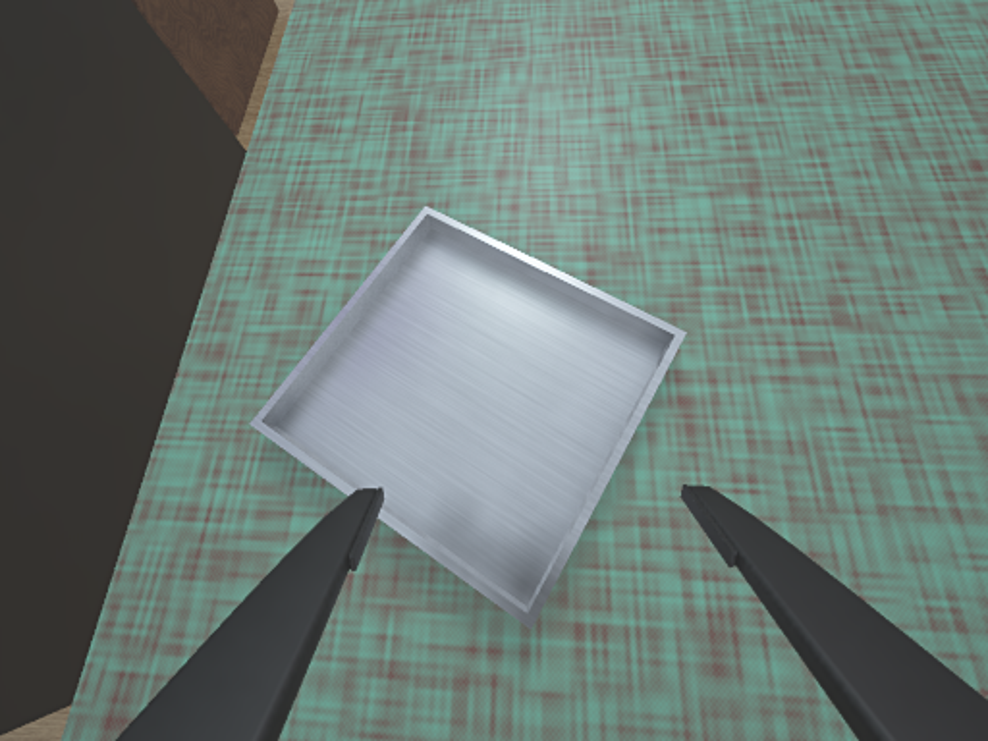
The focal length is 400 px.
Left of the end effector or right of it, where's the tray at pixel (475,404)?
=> left
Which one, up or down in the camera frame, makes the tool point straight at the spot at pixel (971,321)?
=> up
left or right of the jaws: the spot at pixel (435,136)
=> left
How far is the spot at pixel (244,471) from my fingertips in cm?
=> 16.1
